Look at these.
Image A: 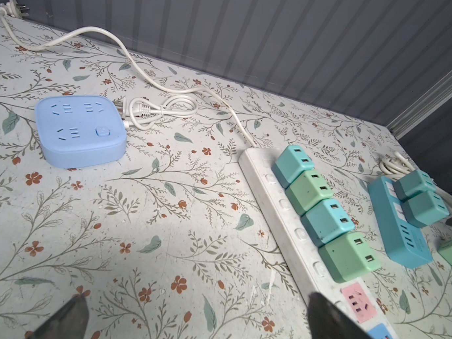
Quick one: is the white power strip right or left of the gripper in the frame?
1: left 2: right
2
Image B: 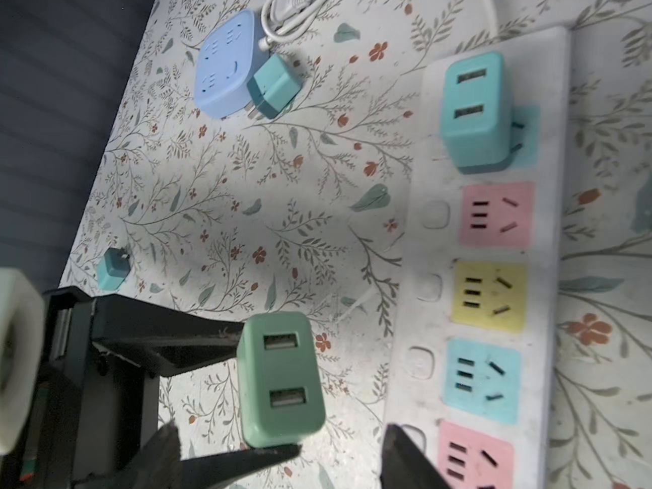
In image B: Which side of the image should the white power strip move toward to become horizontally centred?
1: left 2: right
1
